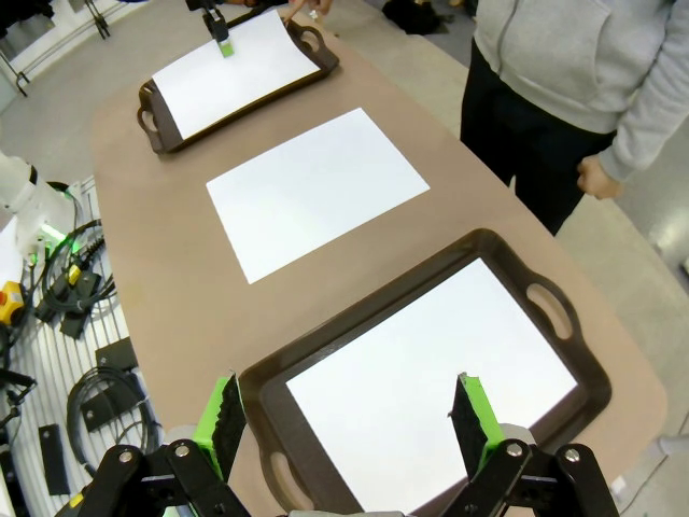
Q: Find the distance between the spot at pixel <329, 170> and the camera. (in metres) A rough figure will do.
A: 0.59 metres
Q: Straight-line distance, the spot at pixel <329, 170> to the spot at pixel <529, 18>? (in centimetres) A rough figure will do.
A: 41 centimetres
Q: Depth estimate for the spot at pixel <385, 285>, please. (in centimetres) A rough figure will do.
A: 50 centimetres
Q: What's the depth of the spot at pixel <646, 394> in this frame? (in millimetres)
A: 395 millimetres
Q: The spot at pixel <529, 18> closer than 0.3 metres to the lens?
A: no
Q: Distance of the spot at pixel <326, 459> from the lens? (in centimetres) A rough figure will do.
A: 41 centimetres
